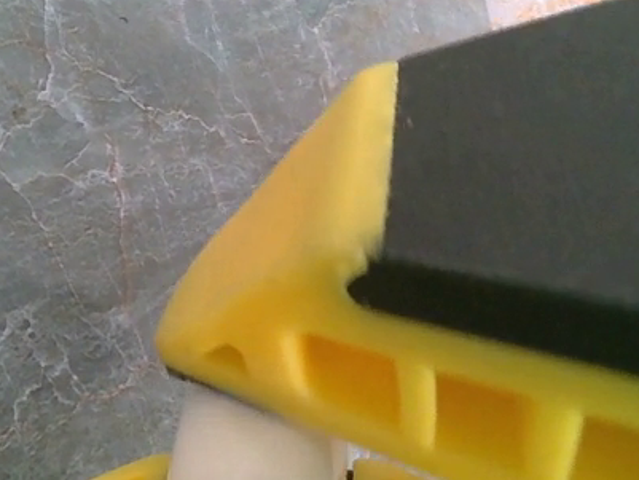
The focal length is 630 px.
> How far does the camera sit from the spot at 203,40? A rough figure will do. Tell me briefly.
The camera is 200mm from the spot at 203,40.
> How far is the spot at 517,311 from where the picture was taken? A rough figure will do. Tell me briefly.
It's about 40mm away.
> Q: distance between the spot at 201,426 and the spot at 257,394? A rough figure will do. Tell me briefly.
Roughly 9mm.
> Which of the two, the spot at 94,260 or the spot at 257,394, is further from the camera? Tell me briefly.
That would be the spot at 94,260.
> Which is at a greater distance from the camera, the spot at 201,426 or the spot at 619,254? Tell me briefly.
It would be the spot at 201,426.
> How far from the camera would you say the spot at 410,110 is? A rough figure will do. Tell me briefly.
Somewhere near 55mm.
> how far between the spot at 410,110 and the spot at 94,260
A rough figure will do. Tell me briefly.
Somewhere around 106mm.
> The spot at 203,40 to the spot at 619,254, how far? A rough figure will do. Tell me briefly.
About 183mm, straight-line.
